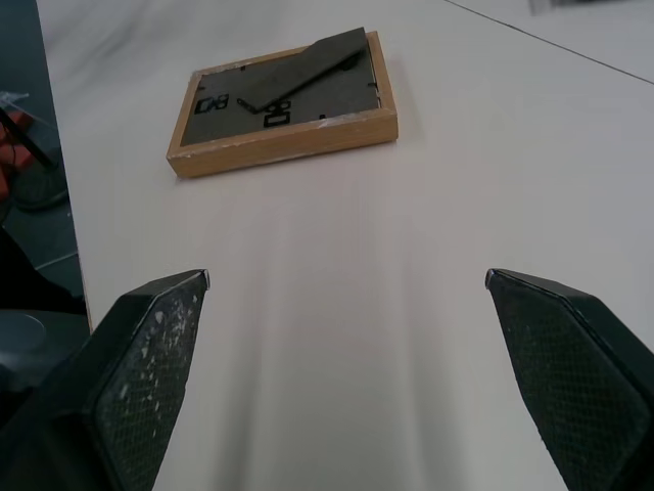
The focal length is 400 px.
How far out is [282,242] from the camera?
0.228 m

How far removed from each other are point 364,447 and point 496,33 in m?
0.307

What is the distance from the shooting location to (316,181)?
252 mm

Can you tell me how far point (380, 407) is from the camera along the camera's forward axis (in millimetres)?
168

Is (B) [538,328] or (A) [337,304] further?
(A) [337,304]

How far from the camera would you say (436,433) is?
6.21 inches

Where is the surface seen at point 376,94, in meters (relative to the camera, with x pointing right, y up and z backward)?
(0.035, 0.095, -0.254)

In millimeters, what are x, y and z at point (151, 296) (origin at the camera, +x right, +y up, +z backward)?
(-31, -9, -74)

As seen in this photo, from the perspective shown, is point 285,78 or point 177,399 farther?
point 285,78

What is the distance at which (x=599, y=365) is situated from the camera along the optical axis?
0.204 feet

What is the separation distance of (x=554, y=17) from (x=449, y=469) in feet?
1.073

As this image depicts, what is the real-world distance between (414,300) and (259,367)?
0.080 metres

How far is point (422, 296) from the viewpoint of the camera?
0.631ft

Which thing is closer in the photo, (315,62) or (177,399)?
(177,399)

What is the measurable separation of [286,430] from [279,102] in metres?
0.201

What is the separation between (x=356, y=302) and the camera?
0.649 feet

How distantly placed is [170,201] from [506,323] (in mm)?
230

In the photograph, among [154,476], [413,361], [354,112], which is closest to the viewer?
[154,476]

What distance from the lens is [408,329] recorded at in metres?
0.185

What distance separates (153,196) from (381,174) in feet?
0.505

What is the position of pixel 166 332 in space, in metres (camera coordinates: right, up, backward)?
(-0.029, -0.016, -0.075)

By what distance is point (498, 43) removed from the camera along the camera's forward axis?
0.297m

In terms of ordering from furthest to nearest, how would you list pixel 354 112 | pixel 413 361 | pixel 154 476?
pixel 354 112, pixel 413 361, pixel 154 476
